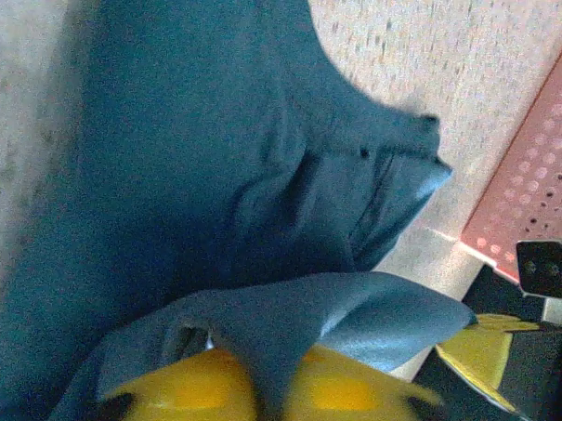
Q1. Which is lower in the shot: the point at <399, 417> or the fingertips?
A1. the point at <399, 417>

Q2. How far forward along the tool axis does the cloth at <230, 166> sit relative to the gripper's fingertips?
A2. 7.4 cm

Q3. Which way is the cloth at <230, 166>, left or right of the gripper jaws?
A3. left

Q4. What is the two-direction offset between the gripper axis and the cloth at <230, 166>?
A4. 1.6 cm to the left, then 2.6 cm up

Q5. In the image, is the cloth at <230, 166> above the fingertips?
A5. yes

